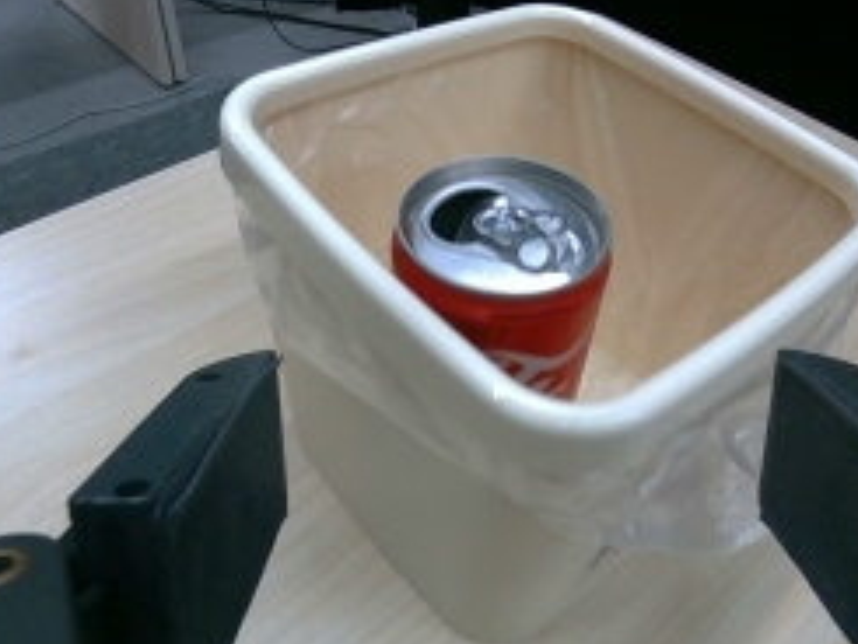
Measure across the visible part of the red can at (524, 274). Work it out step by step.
True size ≈ 5.2 cm
Edge pixels: (395, 240), (601, 294)
Size in the image = √((601 - 395)² + (294 - 240)²) = 213 px
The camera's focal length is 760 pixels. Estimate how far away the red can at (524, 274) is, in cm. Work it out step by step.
Distance = focal length × true size / size in the image = 760 × 5.2 / 213 = 18.6 cm
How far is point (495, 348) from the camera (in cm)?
18.3
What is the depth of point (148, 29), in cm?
159.8
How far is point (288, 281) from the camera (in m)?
0.207
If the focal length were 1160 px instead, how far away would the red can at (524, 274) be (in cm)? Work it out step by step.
Distance = focal length × true size / size in the image = 1160 × 5.2 / 213 = 28.3 cm
